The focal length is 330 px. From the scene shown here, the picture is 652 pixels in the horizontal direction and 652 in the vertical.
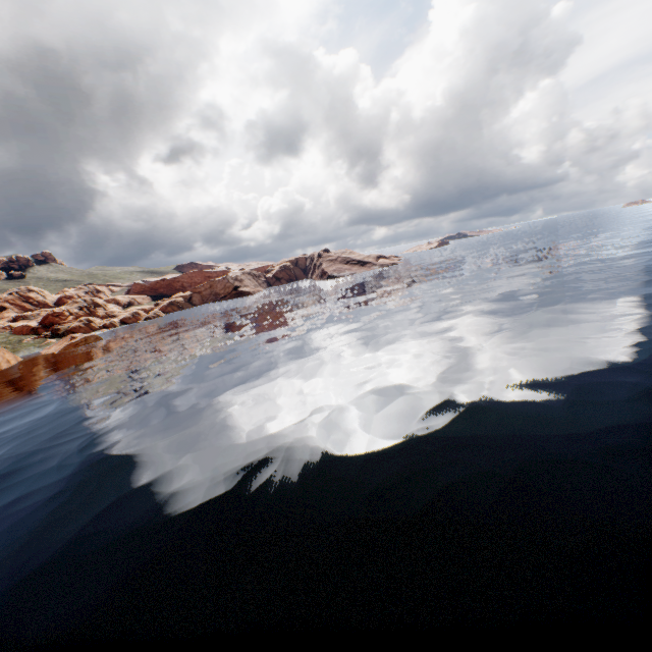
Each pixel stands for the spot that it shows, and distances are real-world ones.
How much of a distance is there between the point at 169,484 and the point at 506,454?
14.1 m

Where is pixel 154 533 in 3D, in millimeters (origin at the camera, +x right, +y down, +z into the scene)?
(-6216, 7507, 11805)

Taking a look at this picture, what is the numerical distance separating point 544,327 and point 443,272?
4634 cm

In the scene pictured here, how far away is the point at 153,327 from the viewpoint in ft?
239

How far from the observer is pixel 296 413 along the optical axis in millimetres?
18797

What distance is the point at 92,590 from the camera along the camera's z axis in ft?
32.8

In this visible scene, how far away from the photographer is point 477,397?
1662 cm

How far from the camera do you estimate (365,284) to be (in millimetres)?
74938

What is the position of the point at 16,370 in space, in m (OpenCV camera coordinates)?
(-49.56, 7.10, 52.25)

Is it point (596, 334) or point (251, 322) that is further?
point (251, 322)

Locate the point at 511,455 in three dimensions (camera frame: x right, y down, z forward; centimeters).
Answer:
(691, 483, 1212)

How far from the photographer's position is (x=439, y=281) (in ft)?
189

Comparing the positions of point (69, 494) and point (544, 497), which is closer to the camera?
point (544, 497)

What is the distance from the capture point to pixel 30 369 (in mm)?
50719

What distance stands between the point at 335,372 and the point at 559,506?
1577cm

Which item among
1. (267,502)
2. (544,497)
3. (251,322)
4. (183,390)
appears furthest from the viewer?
(251,322)

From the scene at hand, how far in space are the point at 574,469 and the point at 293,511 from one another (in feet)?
31.6

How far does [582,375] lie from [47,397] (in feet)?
145

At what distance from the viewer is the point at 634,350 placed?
60.0ft

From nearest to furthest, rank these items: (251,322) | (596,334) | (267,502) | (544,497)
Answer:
(544,497)
(267,502)
(596,334)
(251,322)

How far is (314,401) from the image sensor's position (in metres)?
19.8

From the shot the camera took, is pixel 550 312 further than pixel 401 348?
Yes

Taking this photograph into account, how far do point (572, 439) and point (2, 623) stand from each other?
63.7 ft
